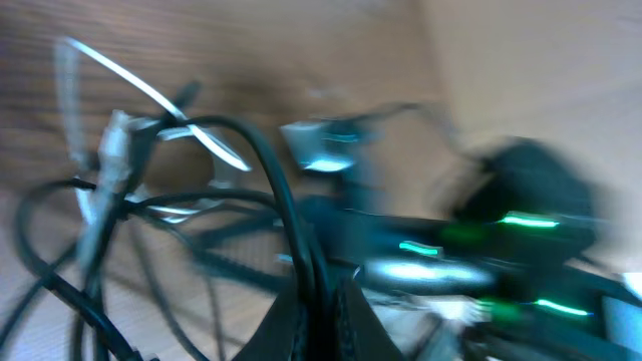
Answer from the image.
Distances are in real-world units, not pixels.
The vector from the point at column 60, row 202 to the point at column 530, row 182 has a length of 29.2 centimeters.
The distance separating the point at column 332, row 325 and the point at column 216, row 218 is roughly 25.2 centimeters.
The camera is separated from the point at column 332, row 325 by 7.9 centimeters.
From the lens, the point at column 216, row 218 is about 30.8 centimeters away.
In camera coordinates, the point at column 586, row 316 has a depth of 18.0 centimeters.
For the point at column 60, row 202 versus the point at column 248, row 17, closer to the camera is the point at column 60, row 202.
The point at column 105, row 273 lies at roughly 23.6 centimeters from the camera.
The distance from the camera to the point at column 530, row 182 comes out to 15.8 centimeters.
